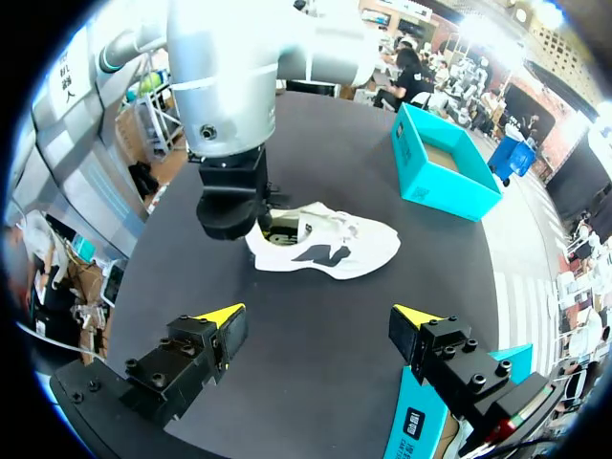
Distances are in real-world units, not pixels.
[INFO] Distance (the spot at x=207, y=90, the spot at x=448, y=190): 53.4 centimeters
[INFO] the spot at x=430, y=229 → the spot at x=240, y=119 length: 49.5 centimeters
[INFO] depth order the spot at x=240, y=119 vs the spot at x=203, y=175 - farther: the spot at x=203, y=175
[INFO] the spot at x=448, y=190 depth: 43.5 centimeters
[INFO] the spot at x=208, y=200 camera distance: 20.2 centimeters
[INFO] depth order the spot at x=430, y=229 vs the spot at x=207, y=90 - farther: the spot at x=430, y=229
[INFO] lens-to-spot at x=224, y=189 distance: 20.6 centimeters
